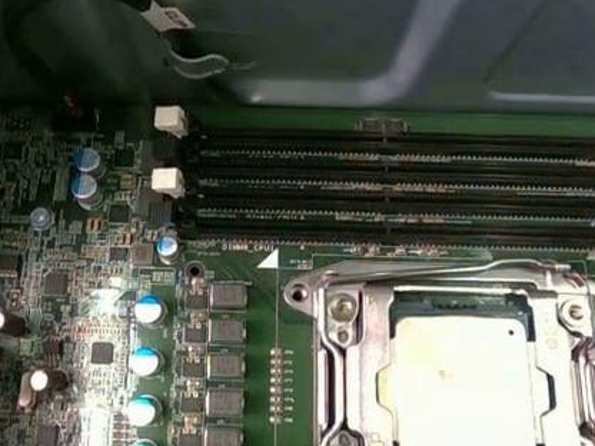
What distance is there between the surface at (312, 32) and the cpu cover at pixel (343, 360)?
3.7 inches
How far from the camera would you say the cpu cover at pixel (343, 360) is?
6.5 inches
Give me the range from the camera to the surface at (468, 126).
7.6 inches
